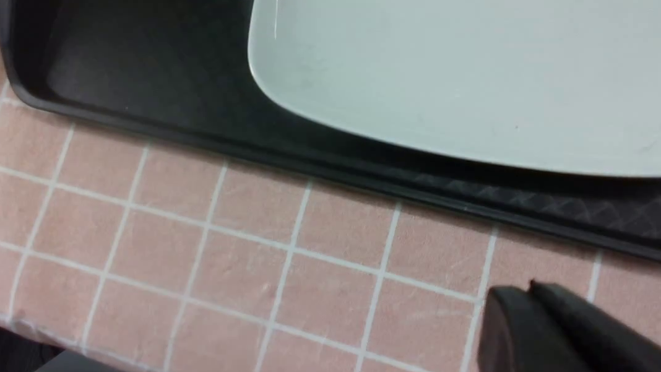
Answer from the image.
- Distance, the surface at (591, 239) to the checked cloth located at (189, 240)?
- I get 20.5 cm.
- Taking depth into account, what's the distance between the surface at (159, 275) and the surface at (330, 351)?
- They're about 10.2 cm apart.
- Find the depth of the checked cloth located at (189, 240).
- Maybe 30.8 cm.
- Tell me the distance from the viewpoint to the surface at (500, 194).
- The camera is 28.5 cm from the surface at (500, 194).
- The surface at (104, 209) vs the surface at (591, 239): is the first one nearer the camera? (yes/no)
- No
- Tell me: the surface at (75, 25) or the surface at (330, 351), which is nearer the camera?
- the surface at (330, 351)
